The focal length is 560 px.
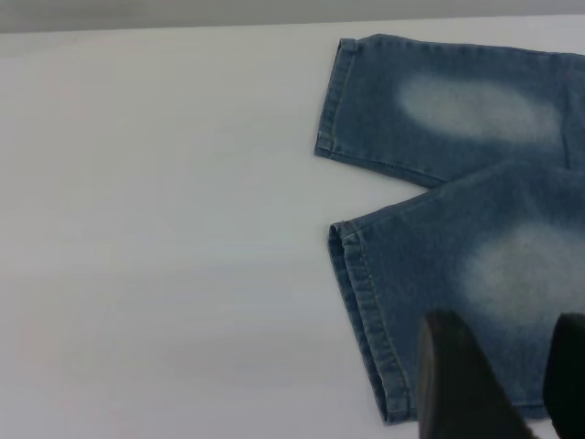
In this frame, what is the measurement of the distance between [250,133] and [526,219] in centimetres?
28.4

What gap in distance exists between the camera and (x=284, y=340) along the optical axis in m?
0.46

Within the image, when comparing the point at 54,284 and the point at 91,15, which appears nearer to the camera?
the point at 54,284

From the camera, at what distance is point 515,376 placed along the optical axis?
43.3cm

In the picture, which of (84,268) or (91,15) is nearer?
(84,268)

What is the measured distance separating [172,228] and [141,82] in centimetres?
20.6

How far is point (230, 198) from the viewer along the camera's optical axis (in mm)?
541

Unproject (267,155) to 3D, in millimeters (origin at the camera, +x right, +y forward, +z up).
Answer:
(-32, 574, 73)

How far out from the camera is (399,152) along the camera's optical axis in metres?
0.57

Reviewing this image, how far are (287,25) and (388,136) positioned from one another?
220 mm

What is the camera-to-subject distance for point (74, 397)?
1.399 feet

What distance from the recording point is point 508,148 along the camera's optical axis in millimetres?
580

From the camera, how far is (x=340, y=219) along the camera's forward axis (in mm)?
531

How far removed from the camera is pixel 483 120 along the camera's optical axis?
1.980ft

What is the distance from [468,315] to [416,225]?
3.73 inches

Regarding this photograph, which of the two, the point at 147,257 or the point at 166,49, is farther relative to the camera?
the point at 166,49

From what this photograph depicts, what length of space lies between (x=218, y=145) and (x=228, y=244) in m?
0.12

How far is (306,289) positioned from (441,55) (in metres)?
0.35

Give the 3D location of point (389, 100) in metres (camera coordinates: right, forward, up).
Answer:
(0.100, 0.618, 0.139)

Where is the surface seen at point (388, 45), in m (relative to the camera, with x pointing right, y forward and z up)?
(0.107, 0.669, 0.215)

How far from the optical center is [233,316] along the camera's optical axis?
469 mm
